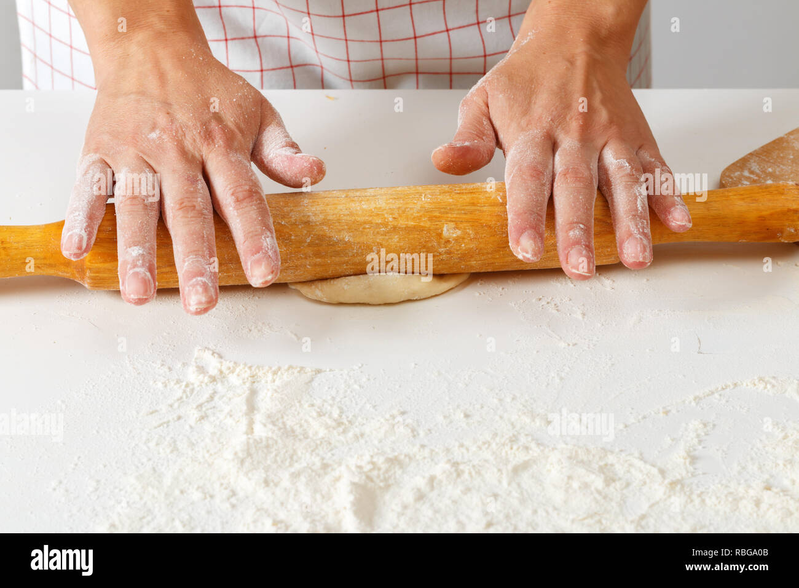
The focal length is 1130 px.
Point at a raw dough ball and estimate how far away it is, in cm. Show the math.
Position in the image: (378, 288)
Endpoints: (290, 286), (468, 277)
Apparent size = √((468 - 290)² + (286 - 277)²) = 178 px
Physical size ≈ 8.3 cm
Distance from the camera = focal length · physical size / apparent size = 1130 · 8.3 / 178 = 52.7 cm
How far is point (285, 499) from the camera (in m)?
0.420
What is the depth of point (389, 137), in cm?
64.4
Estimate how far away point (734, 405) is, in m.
0.461
